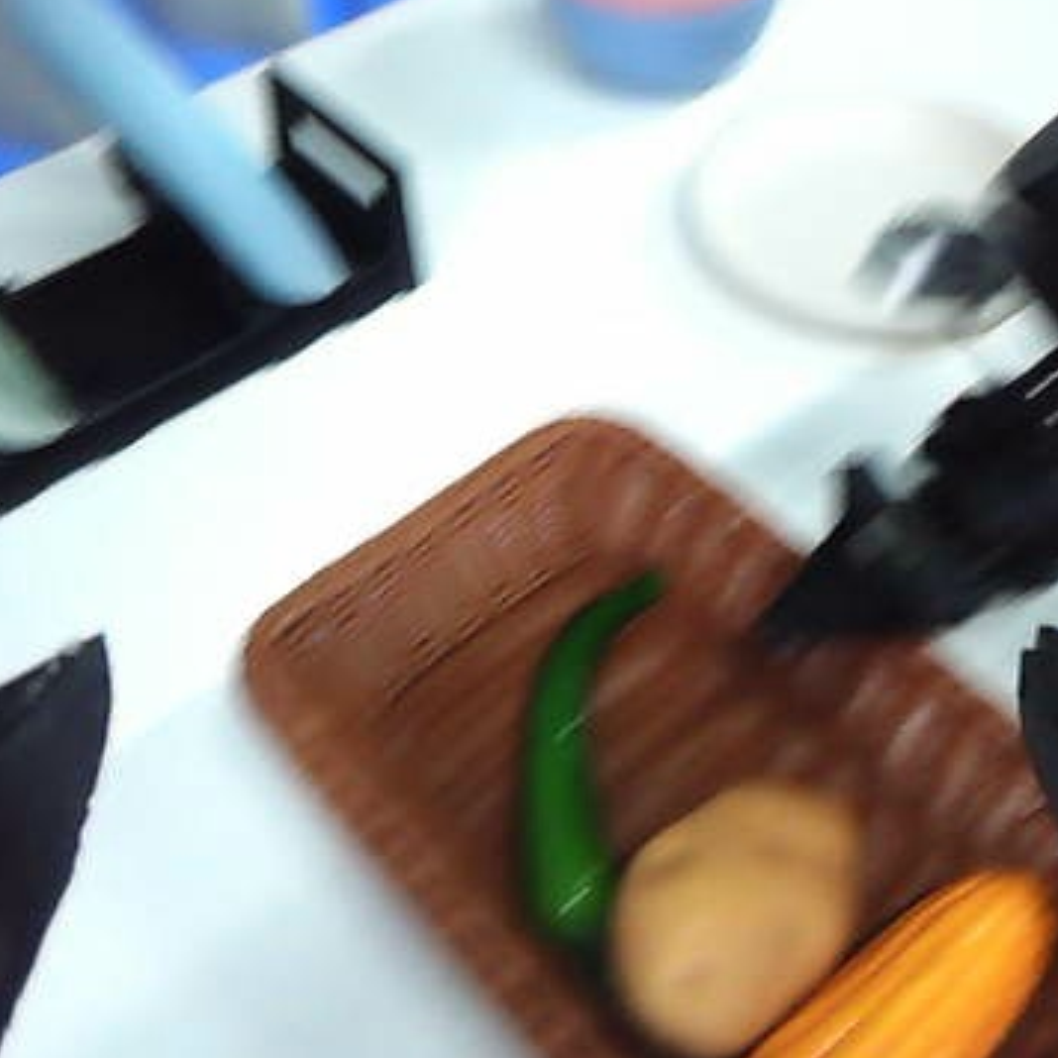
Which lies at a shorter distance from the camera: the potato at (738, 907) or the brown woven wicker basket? The potato.
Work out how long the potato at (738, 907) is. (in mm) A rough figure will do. Around 99 mm.
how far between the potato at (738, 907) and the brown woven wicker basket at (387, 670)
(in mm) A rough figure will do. Around 178 mm.
